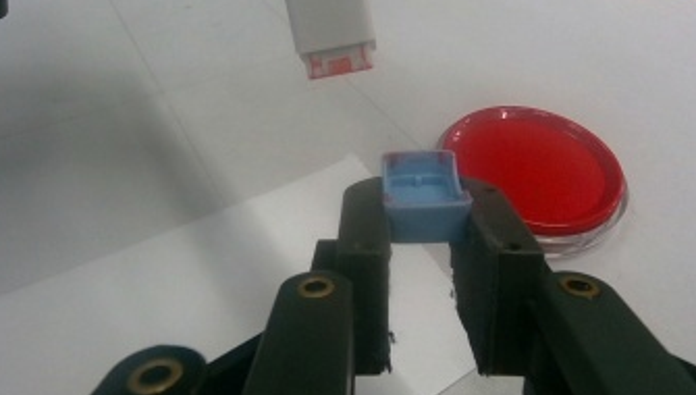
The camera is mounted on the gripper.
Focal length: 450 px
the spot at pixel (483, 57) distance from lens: 271 millimeters
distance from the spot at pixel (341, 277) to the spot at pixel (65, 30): 306 millimeters
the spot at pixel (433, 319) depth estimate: 154 millimeters
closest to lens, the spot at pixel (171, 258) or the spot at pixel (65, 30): the spot at pixel (171, 258)
